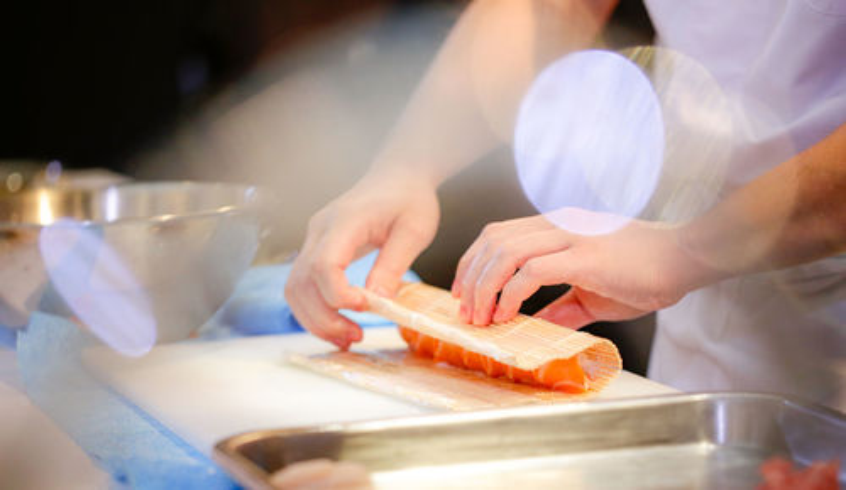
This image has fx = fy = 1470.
Taking its longest dimension, the white cutting board measures about 44 cm.
From the look of it, the orange salmon topping is 110 cm from the camera.
